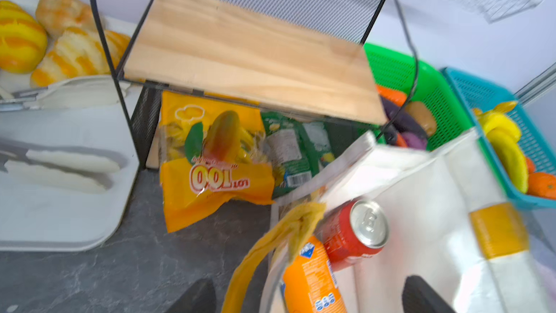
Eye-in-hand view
Prompt: From the camera's view, does the gripper sit left or right of the red cola can near <353, 232>?
Response: left

Prompt: As seen in the frame, on which horizontal side of the orange soda can near <315, 305> are the fingertips?
Response: left

Prompt: i'm wondering: would 20 centimeters forward leave the fingertips short of the orange soda can near <315, 305>?
Response: no

